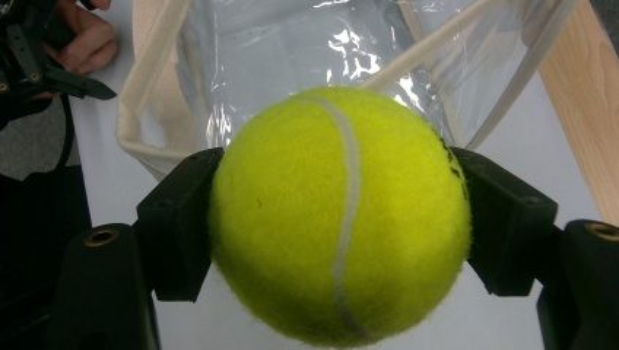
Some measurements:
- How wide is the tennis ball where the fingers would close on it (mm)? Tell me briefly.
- Something like 64 mm.
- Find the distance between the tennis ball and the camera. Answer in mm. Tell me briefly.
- It's roughly 66 mm from the lens.
